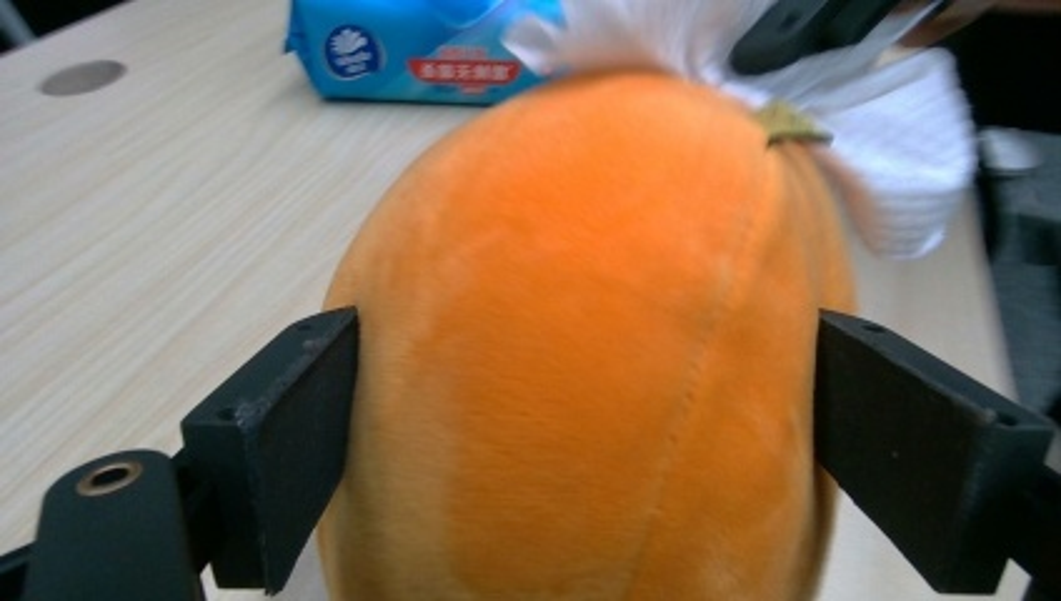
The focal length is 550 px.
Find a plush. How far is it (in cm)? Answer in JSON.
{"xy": [591, 271], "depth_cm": 7.8}
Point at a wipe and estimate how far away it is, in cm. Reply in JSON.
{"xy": [889, 106], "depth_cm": 11.9}
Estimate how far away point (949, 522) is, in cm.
6.3
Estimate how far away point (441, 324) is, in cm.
8.1
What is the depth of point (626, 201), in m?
0.083
